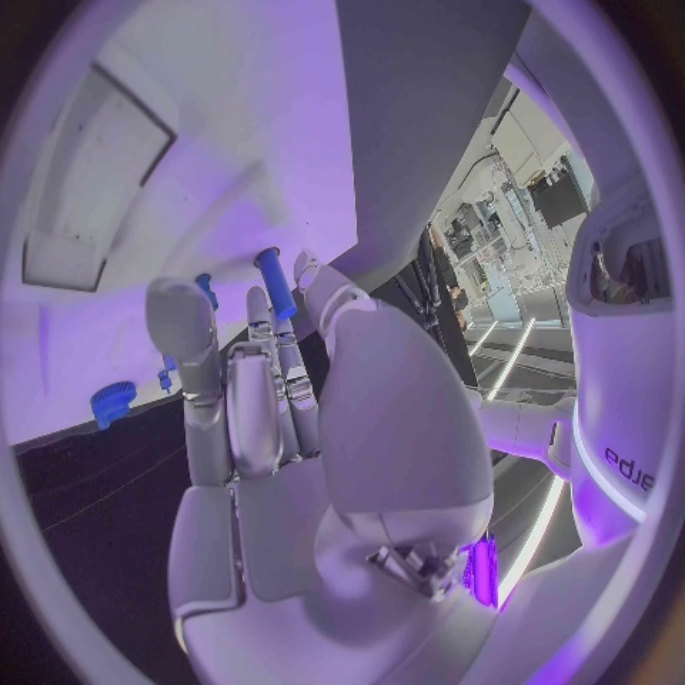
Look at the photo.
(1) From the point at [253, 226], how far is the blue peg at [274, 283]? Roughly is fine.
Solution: 4 cm
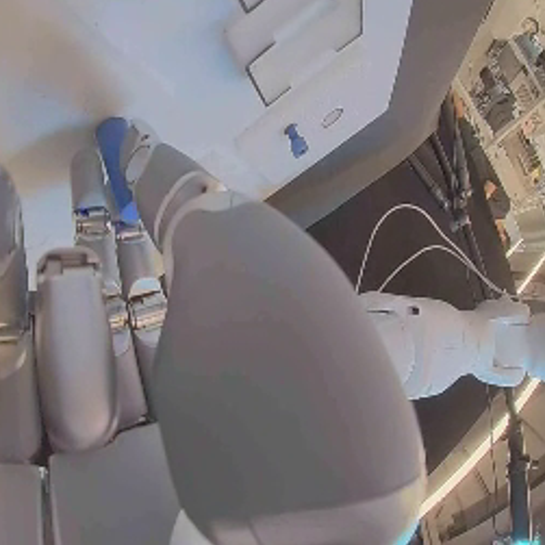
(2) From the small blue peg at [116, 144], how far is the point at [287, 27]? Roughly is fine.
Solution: 9 cm
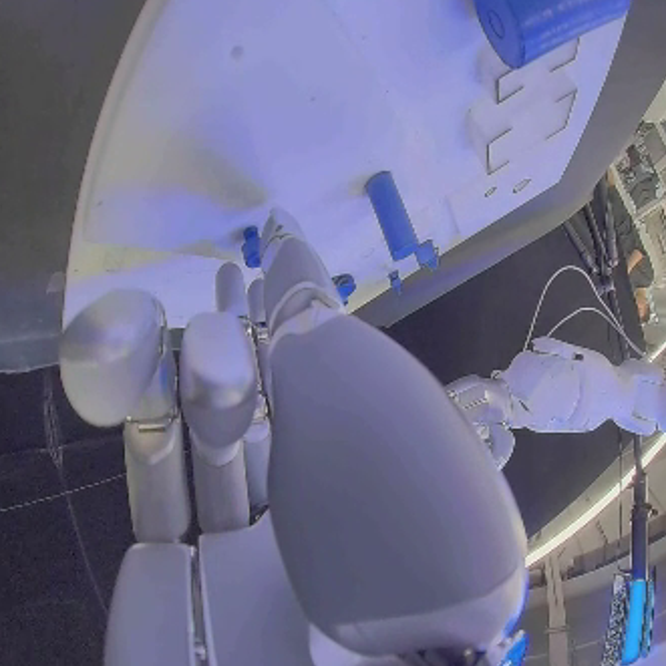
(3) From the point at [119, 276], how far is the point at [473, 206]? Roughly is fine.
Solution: 30 cm
